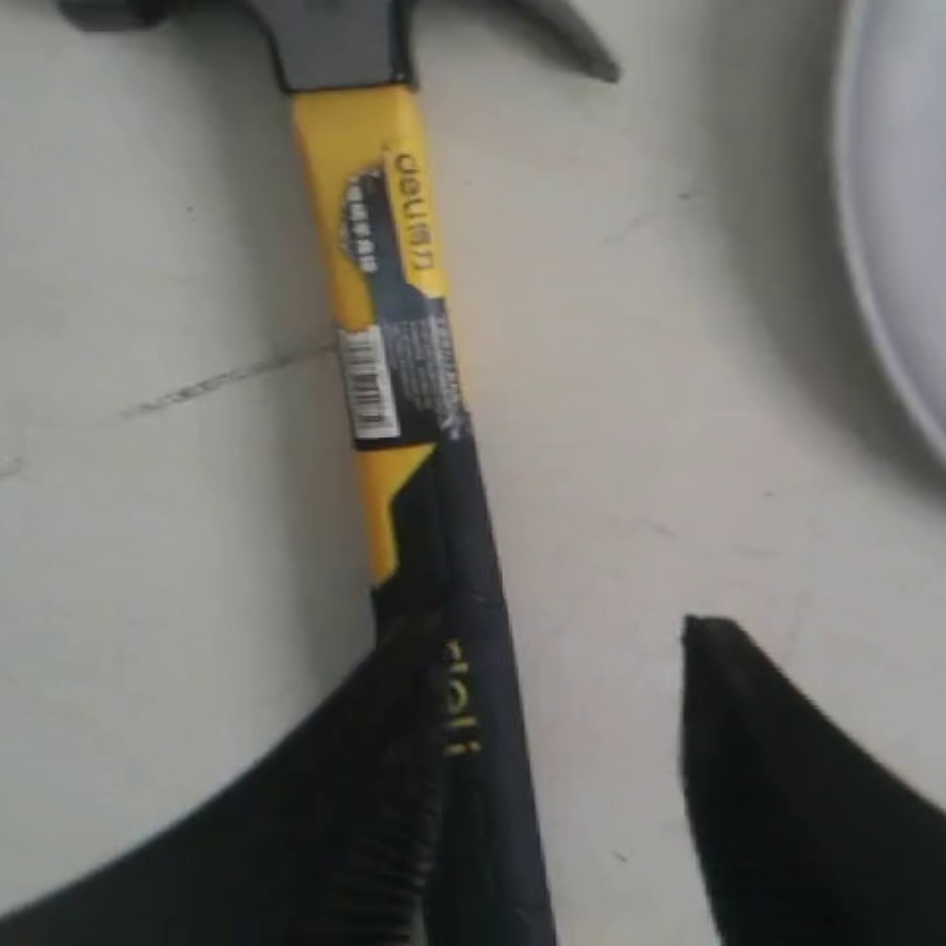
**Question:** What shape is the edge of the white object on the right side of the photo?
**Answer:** Its edge is curved, like part of a circle.

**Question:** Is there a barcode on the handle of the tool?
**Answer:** Yes, there is.

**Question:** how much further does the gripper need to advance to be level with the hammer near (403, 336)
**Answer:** approx. 0.091 m

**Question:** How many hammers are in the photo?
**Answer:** There is one hammer.

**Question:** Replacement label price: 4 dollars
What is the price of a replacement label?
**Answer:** 4 dollars

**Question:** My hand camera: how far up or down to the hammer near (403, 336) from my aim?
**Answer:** 0.020 m up

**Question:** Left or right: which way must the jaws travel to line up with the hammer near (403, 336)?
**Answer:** left

